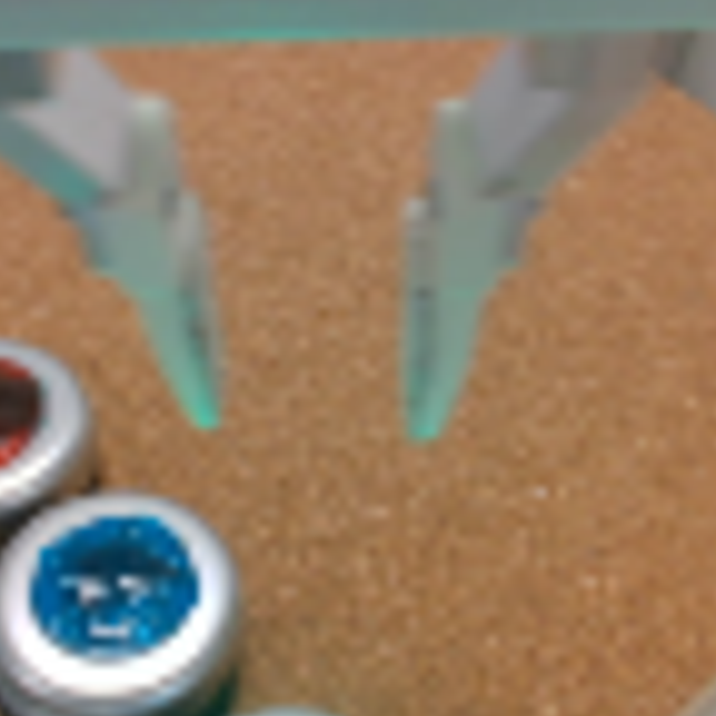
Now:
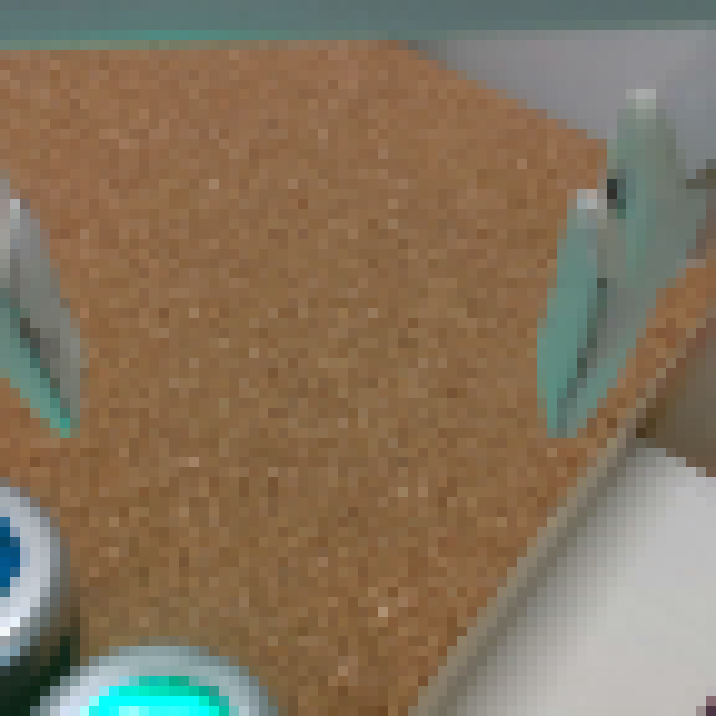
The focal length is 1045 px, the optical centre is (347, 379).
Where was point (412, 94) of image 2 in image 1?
[676, 146]
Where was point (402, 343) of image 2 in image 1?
[619, 420]
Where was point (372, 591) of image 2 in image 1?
[542, 688]
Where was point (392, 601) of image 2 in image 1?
[562, 703]
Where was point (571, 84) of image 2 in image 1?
out of view
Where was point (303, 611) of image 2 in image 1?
[465, 695]
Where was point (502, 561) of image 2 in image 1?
[687, 684]
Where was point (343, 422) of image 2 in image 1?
[540, 496]
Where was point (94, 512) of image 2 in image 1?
[276, 547]
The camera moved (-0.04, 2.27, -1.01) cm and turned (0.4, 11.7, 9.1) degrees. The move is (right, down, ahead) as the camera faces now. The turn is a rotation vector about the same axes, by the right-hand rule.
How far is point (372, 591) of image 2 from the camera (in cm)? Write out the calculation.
In image 1: (542, 688)
Lens distortion: small
With the camera's turn undone = (542, 688) rotated by (-0.4, -11.7, -9.1) degrees = (373, 672)
Parallax in y = 672 − 591 = 81 px
Pixels from centre = 672 − 379 = 293 px
Depth = (focal length × move down − pixels from centre × move ahead) ÷ parallax = (1045 × 2.27 − 293 × (-1.01)) ÷ 81 = (2372.15 − (-295.93)) ÷ 81 = 2668.08 ÷ 81 = 32.9 cm
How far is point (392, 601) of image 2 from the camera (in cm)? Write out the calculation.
In image 1: (562, 703)
Lens distortion: small
With the camera's turn undone = (562, 703) rotated by (-0.4, -11.7, -9.1) degrees = (394, 682)
Parallax in y = 682 − 601 = 81 px
Pixels from centre = 682 − 379 = 303 px
Depth = (focal length × move down − pixels from centre × move ahead) ÷ parallax = (1045 × 2.27 − 303 × (-1.01)) ÷ 81 = (2372.15 − (-306.03)) ÷ 81 = 2678.18 ÷ 81 = 33.1 cm
